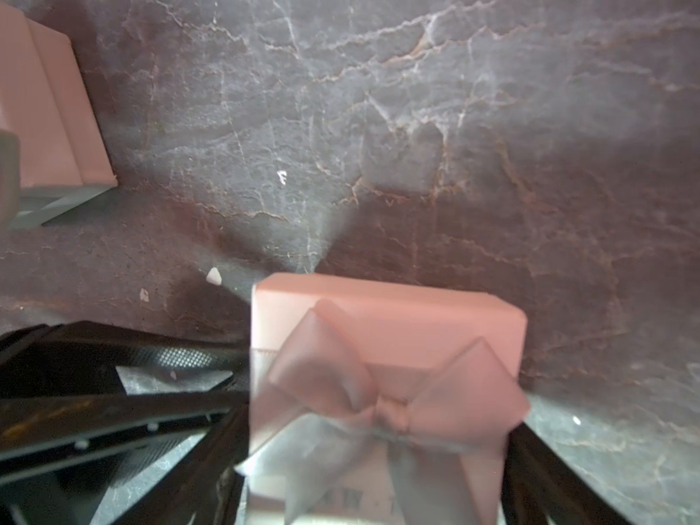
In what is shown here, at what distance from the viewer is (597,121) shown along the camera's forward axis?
0.295 ft

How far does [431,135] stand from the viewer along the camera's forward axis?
10.6cm

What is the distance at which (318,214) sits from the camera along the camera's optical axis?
0.126 metres

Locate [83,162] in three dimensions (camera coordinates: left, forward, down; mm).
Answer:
(124, 143, -43)

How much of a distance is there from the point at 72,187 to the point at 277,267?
0.321 feet

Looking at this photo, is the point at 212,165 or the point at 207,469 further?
the point at 212,165

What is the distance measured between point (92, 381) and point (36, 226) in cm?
12.2

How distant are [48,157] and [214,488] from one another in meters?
0.143

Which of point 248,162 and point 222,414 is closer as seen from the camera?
point 222,414

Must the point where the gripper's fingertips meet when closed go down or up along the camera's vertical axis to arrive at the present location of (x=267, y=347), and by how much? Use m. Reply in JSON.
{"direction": "up", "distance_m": 0.028}

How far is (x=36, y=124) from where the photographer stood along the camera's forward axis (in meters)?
0.129

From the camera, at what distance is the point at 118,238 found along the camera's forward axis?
16.4cm

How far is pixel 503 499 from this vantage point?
8.6cm

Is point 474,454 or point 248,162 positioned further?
point 248,162

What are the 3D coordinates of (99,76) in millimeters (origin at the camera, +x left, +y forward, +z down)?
(122, 149, -85)

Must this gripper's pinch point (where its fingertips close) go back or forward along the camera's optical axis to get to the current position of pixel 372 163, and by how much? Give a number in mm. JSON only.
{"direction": "forward", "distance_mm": 19}

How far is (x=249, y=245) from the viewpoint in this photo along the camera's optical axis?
13.9 cm

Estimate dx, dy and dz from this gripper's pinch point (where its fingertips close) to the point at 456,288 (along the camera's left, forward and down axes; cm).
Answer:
(-3.6, 1.7, -3.9)

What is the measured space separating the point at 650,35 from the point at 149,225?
0.211m

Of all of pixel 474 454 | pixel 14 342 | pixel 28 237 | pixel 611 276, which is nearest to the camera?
pixel 474 454

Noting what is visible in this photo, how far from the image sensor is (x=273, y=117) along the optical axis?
12.4 cm

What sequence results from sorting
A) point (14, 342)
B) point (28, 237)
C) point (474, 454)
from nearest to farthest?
point (474, 454)
point (14, 342)
point (28, 237)

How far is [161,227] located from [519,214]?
0.164 meters

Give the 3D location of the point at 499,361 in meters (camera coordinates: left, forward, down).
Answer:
(-0.038, 0.072, 0.023)

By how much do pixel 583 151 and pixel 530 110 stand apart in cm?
2.2

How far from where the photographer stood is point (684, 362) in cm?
9.4

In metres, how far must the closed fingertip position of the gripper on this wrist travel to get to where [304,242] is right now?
0.071
